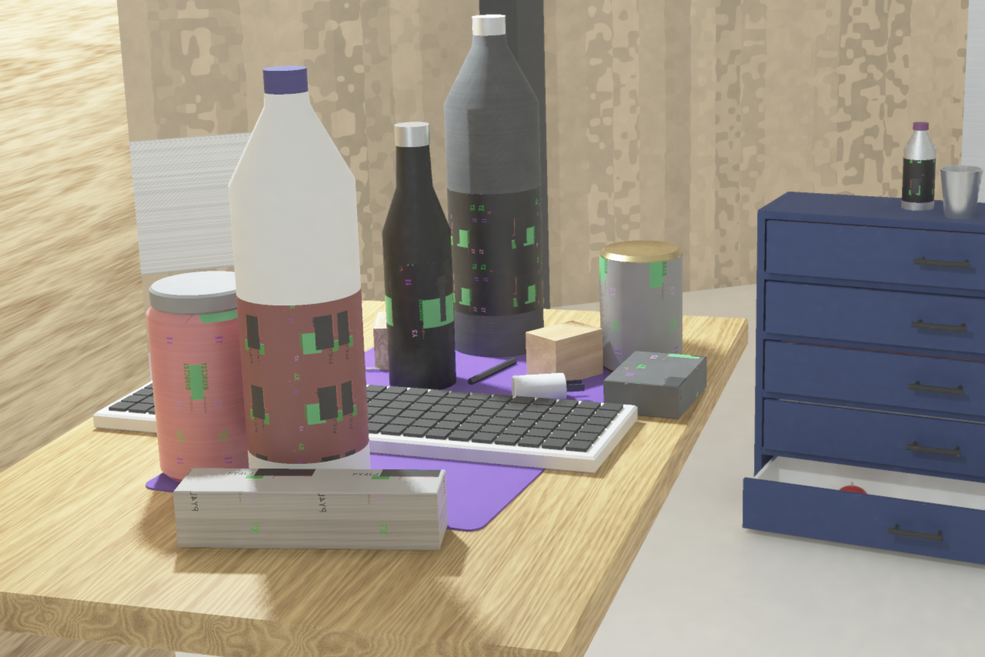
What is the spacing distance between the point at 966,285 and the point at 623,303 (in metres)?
1.805

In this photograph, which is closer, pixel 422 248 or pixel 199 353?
pixel 199 353

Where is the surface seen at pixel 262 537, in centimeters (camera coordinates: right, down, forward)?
(-15.5, 14.1, 109.9)

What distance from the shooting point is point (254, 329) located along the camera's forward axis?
1128 millimetres

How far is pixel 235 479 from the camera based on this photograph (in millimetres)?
1114

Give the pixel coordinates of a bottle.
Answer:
(298,288)

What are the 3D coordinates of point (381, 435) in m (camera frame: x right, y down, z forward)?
(-0.087, 0.084, 1.281)

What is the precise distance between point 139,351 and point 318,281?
78.6cm

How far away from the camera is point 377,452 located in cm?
127.9

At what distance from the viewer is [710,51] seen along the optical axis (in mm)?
4992

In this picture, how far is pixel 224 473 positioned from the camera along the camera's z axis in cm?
112.6

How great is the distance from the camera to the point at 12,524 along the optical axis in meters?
1.162

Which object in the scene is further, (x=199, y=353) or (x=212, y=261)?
(x=212, y=261)

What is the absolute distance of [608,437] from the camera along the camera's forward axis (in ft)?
4.139

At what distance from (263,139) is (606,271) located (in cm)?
43.0

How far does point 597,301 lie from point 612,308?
11.940 ft

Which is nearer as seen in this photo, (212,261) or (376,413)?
(376,413)

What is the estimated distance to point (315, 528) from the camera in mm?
1093
